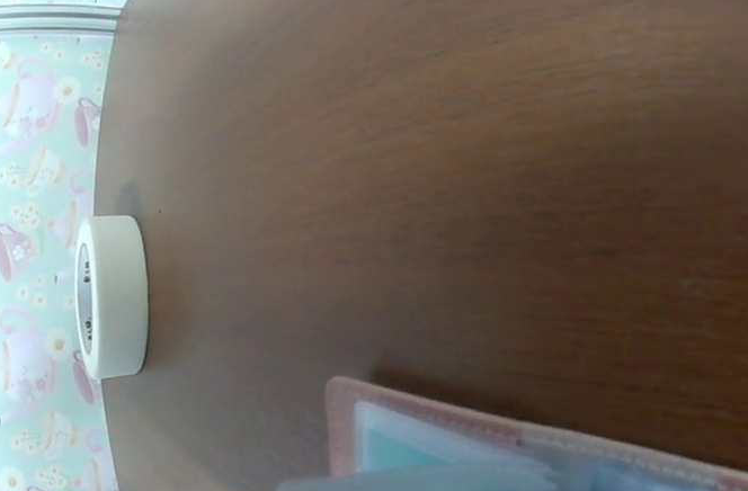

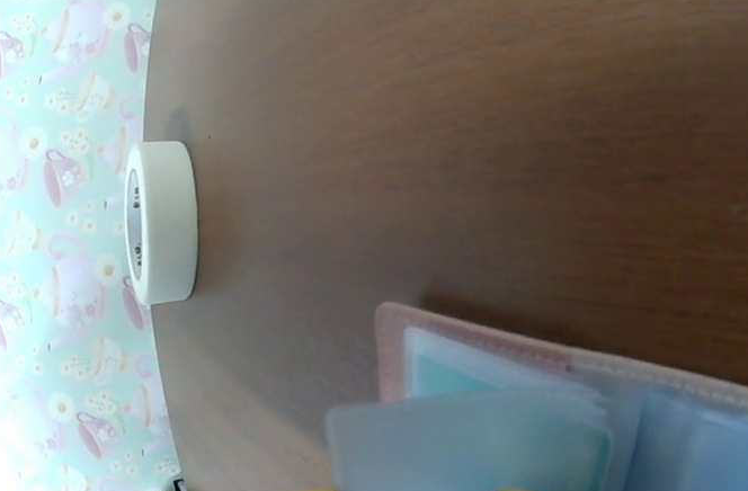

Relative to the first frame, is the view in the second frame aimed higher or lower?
lower
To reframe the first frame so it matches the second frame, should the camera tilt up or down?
down
